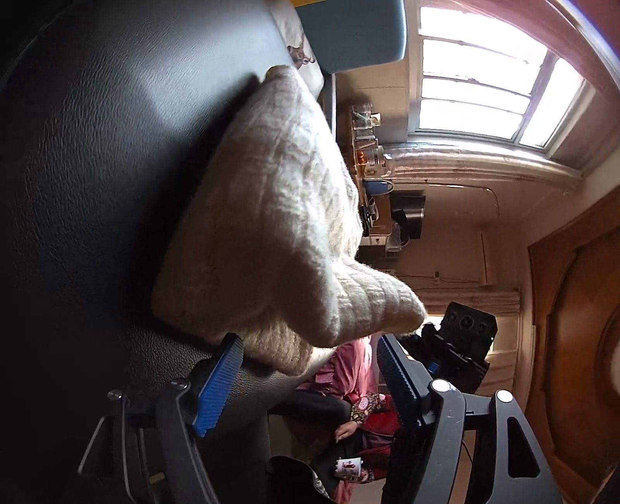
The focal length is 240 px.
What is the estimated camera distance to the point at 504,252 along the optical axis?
7.656ft

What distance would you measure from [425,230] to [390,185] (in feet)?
3.804

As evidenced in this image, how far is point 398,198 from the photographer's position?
2.281 metres

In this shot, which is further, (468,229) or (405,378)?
(468,229)

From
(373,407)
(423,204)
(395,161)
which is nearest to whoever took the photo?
(373,407)

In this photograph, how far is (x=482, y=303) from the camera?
236.9cm

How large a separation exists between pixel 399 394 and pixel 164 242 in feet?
0.438

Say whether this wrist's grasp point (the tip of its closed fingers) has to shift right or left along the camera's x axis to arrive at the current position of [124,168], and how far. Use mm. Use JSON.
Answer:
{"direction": "left", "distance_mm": 82}

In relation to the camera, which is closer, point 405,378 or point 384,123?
point 405,378

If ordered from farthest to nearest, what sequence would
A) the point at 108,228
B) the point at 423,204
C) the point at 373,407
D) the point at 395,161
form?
the point at 423,204 > the point at 395,161 > the point at 373,407 > the point at 108,228

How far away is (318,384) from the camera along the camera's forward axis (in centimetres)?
103.8

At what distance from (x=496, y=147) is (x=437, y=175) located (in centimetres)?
61.8

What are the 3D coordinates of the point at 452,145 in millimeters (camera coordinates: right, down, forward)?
(1077, -931, 1372)

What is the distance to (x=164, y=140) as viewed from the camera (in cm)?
9.6

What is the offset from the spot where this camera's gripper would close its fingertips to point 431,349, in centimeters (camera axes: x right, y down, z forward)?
(15.0, 6.3, 12.0)

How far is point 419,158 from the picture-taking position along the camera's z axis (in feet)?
4.767

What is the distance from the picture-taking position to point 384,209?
86.22 inches

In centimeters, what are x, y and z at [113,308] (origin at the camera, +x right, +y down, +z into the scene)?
(-8.6, 1.7, 7.8)

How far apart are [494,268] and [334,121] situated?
2.887 metres

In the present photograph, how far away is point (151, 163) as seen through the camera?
91 millimetres

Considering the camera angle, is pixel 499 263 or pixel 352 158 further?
pixel 499 263

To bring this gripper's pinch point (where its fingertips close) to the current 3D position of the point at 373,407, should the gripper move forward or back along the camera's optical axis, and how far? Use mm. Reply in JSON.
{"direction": "forward", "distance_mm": 921}

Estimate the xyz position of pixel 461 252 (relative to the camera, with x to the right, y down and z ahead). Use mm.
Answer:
(1971, -219, 2615)

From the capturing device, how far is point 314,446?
910mm

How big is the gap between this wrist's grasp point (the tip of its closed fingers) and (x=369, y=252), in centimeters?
278.9

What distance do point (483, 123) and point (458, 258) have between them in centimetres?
184.3

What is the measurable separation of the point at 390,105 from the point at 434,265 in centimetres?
214.7
